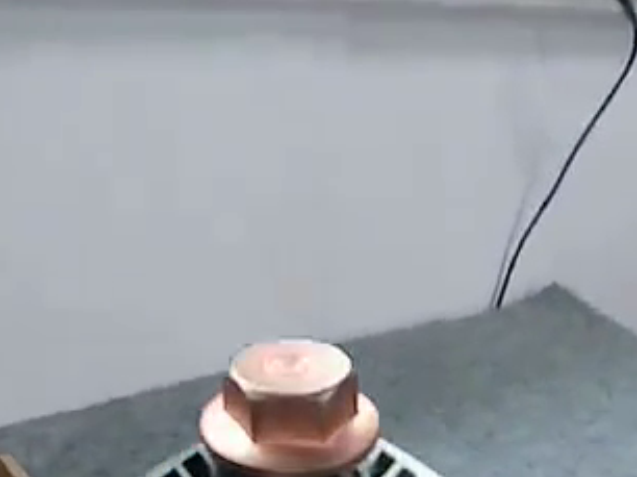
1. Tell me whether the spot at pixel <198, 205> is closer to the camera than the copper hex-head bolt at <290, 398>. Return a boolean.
false
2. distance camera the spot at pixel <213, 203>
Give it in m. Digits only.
0.542
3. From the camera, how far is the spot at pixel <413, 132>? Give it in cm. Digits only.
62.0
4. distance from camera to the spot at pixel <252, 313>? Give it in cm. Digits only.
59.2
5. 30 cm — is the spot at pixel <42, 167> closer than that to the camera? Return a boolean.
false
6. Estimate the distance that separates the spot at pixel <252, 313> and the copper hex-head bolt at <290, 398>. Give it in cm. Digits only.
47.8
